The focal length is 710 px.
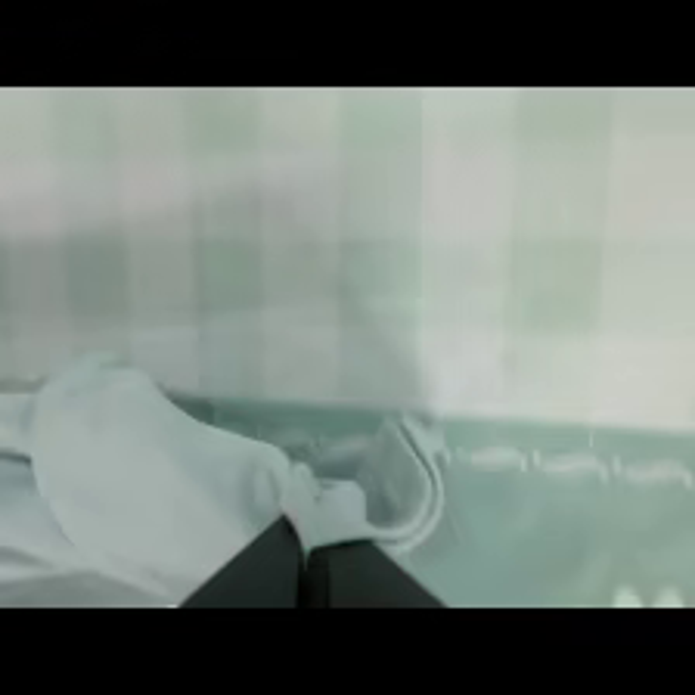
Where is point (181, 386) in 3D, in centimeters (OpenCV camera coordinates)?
(-6.7, 0.0, 39.5)

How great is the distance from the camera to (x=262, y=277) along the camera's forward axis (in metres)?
0.368

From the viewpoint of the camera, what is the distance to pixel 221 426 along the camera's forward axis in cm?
39.4

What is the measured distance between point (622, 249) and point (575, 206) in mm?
28

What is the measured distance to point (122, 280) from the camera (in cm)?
39.1

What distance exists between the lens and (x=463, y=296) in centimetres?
34.0

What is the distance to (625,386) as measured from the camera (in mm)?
328

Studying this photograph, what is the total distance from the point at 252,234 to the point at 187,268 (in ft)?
0.136

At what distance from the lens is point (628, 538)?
0.341m

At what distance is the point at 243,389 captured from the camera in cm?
38.5

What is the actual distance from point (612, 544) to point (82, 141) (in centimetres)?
34.0

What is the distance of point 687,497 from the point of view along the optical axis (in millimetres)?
330

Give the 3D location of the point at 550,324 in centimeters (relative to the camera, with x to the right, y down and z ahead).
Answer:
(11.6, -2.9, 33.1)

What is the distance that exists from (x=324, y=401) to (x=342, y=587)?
0.766 feet

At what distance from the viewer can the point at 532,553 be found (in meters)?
0.357

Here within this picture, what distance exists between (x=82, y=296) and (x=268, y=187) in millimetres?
126

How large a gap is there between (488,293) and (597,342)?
0.177 ft

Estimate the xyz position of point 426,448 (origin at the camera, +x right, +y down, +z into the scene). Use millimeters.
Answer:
(64, 32, 362)
